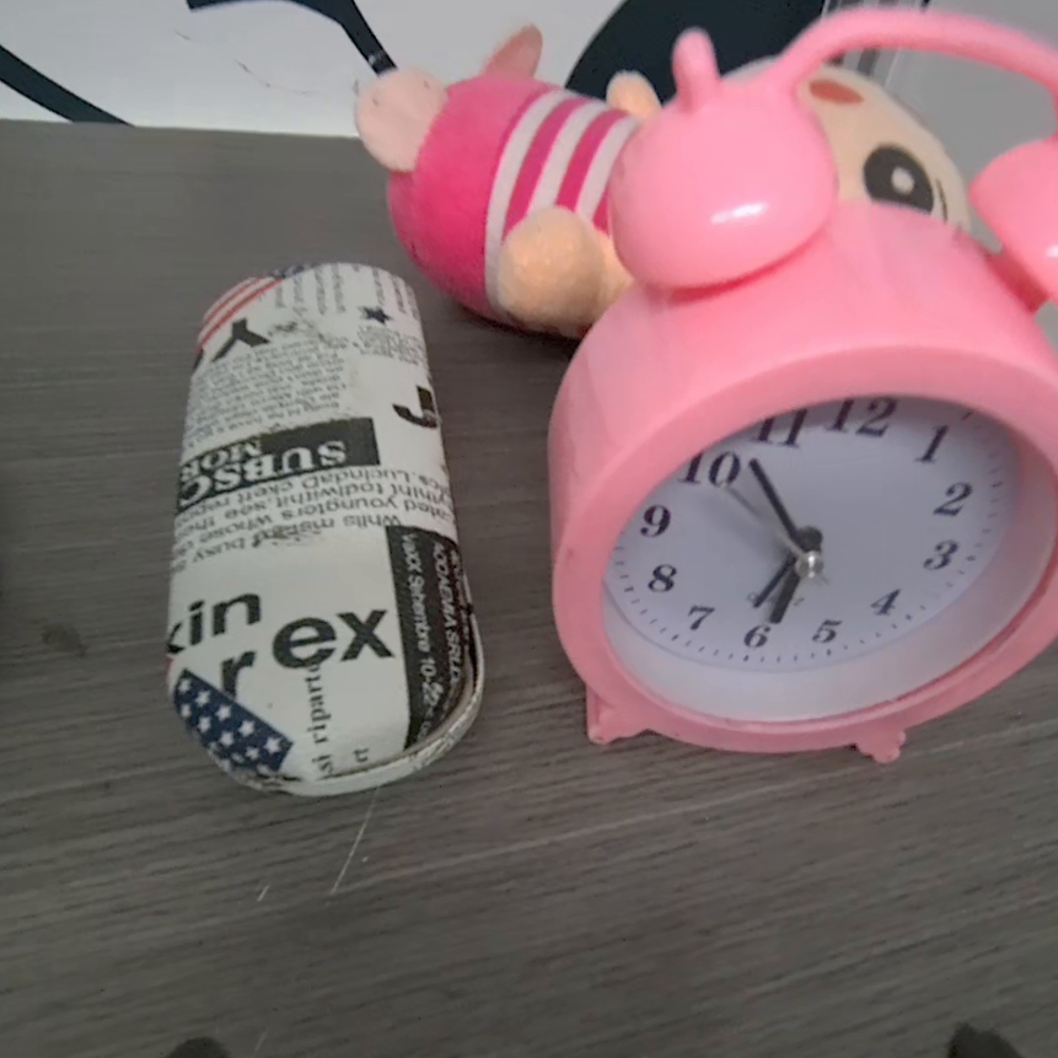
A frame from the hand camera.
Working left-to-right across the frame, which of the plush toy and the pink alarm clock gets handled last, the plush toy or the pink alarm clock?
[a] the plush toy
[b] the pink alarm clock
[b] the pink alarm clock
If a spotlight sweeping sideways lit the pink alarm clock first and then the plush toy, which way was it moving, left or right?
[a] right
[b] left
[b] left
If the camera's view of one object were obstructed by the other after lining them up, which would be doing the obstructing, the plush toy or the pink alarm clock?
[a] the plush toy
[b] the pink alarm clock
[b] the pink alarm clock
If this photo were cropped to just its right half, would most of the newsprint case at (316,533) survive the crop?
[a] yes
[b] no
[b] no
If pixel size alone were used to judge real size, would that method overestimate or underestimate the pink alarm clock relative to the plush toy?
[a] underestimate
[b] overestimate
[b] overestimate
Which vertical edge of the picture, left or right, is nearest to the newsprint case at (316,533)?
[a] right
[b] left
[b] left
